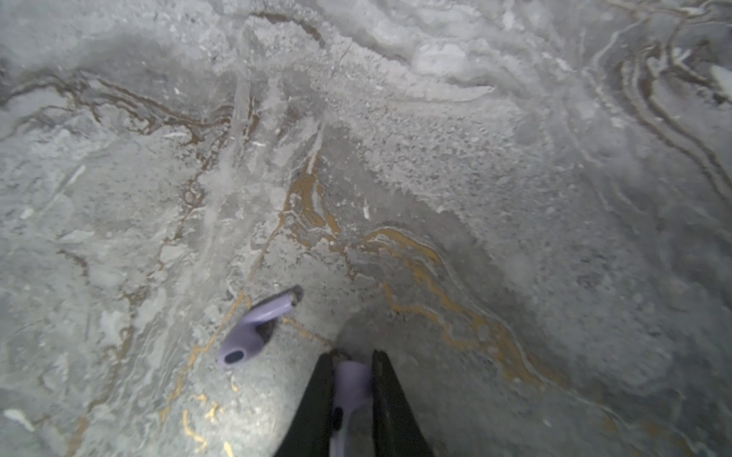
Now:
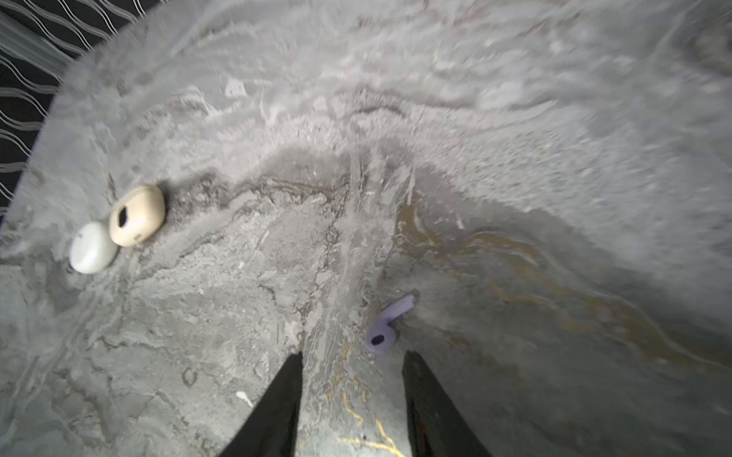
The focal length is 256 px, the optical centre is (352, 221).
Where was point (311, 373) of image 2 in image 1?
[137, 385]
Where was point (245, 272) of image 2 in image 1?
[34, 227]
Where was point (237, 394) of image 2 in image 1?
[5, 414]
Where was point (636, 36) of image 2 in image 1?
[578, 41]
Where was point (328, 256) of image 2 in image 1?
[184, 224]
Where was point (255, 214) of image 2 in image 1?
[62, 132]
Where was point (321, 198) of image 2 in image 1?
[183, 134]
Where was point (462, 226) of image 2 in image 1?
[368, 216]
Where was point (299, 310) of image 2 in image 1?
[127, 296]
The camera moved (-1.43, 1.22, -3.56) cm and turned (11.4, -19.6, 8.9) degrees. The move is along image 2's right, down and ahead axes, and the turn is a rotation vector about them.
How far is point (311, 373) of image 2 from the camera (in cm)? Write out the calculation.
Match in image 1: (137, 385)
Lens distortion: small, but non-square pixels can throw off triangulation
Depth by eye ≈ 14.5 cm
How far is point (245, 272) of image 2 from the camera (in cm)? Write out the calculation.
Match in image 1: (34, 227)
Lens distortion: small
Corrected for the turn = (34, 227) rotated by (-11.4, 19.6, -8.9) degrees = (195, 303)
Parallax in x = 195 - 245 = -50 px
Pixels from centre = 195 - 352 = -157 px
Depth = (focal length * move right - pixels from centre * move ahead) / parallax = (256 * (-1.43) - (-157) * (-3.56)) / (-50) = (-366.08 - 558.92) / (-50) = -925 / (-50) = 18.5 cm
